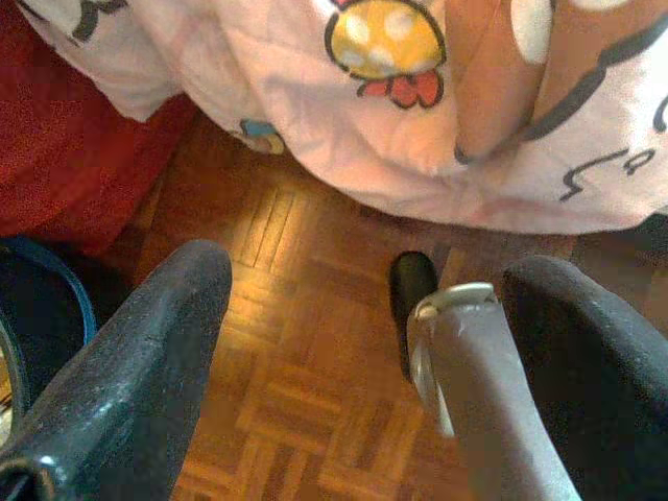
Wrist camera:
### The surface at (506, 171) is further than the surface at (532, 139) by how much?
Around 37 millimetres deeper.

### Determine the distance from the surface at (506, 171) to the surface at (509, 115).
Around 53 millimetres.

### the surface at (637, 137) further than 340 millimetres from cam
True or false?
False

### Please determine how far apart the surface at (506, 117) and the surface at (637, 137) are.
62 millimetres

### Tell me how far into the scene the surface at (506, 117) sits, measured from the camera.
199 millimetres.

